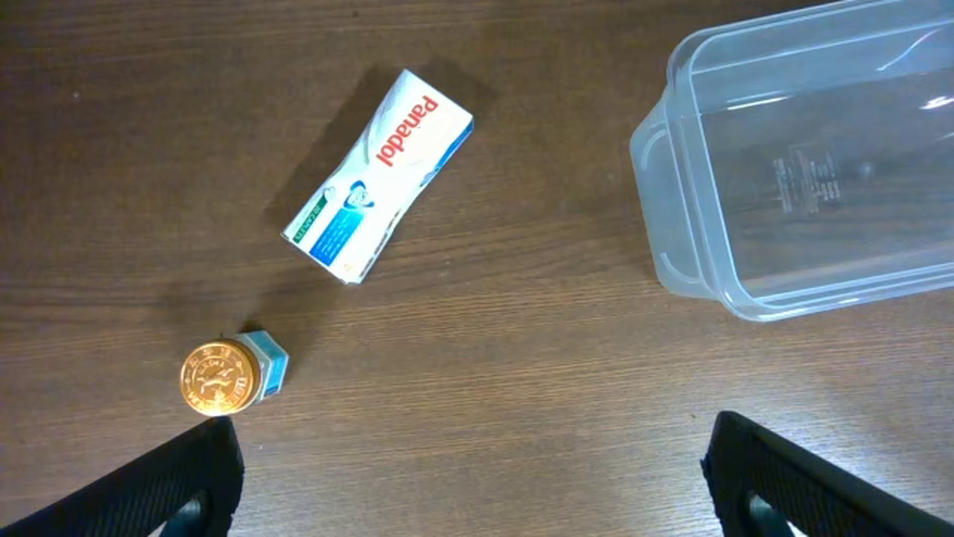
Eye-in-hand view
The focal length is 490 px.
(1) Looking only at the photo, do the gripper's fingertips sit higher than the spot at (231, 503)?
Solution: yes
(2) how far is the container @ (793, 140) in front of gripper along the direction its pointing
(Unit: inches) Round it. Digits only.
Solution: 10
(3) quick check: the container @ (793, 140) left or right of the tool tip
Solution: right
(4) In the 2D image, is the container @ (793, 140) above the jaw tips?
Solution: yes
